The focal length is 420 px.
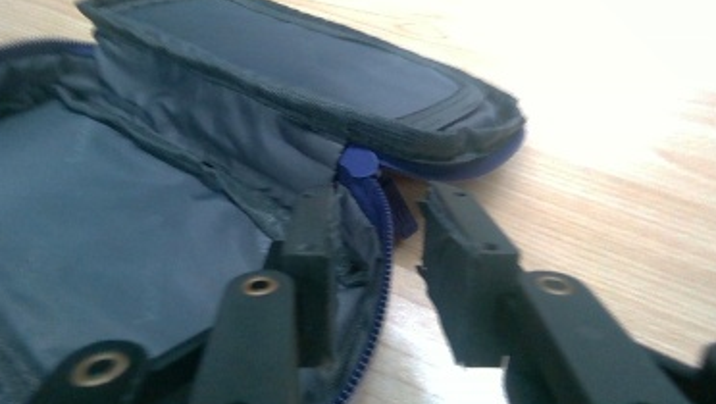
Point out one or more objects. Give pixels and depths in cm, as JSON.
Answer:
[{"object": "zipper", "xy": [383, 224], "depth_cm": 11.6}]

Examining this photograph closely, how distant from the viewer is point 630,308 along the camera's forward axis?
14.9cm

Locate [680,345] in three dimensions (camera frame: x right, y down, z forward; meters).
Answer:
(0.106, 0.047, 0.141)

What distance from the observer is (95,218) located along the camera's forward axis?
16.4 centimetres

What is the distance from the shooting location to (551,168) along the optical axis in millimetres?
186

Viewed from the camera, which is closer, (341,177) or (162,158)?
(341,177)

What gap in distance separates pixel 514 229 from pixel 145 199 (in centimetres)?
15.0

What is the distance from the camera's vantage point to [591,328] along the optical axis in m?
0.060

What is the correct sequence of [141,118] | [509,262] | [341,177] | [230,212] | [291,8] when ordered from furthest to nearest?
[291,8] > [141,118] > [230,212] > [341,177] > [509,262]

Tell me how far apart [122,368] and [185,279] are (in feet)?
0.315

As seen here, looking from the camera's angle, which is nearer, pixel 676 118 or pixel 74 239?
pixel 74 239

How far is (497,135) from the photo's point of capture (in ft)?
0.479

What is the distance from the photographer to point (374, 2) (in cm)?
27.2

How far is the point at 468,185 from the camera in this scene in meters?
0.182

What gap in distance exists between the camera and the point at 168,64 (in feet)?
0.588

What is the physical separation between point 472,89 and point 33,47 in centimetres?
20.6

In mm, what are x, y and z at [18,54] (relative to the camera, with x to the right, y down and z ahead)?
(-160, -69, 189)

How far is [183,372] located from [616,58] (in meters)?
0.262
